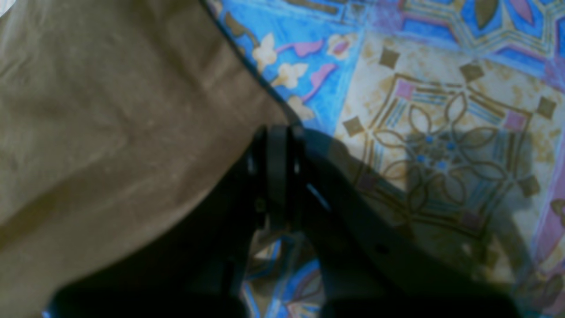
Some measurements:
Prompt: What's the distance to the surface at <282, 62> from the camera position? Use cm.
Response: About 12.1 centimeters.

Prompt: whether the surface at <536, 76> is farther from the viewer than the surface at <156, 52>
(Y/N)
Response: N.

Prompt: The surface at <460, 181> is how far from the camera? Use cm.
Response: About 10.8 centimeters.

Prompt: If I'm looking through this camera, how far away is the surface at <165, 145>? Use cm.
Response: About 11.9 centimeters.

Prompt: Can you measure the surface at <156, 52> to the surface at <536, 76>? Use cm.
Response: About 18.0 centimeters.

Prompt: Is distance camera to the surface at <511, 209> smaller than 4.4 centimeters? (Y/N)
Response: N.

